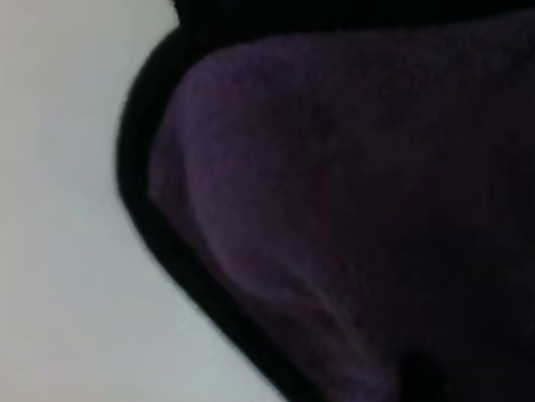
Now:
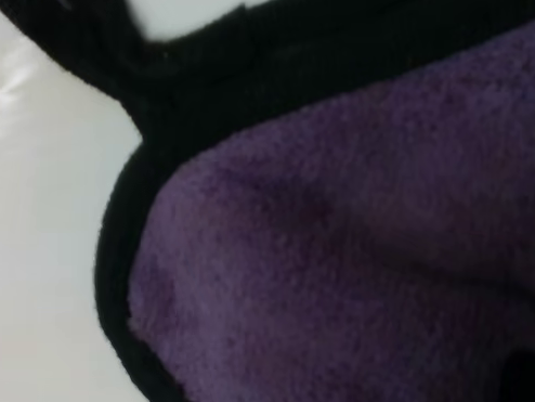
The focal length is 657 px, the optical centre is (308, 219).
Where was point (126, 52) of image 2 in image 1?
out of view
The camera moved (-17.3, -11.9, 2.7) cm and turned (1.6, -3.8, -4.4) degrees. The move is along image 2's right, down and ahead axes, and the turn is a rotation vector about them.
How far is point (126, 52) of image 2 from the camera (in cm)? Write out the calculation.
Same point in image 1: out of view, so can't triangulate
Depth ≈ 13.8 cm
